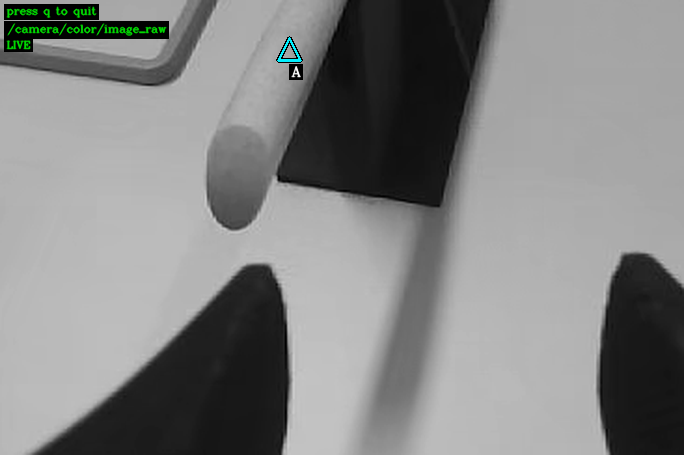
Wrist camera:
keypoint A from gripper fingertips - 17.1 centimetres
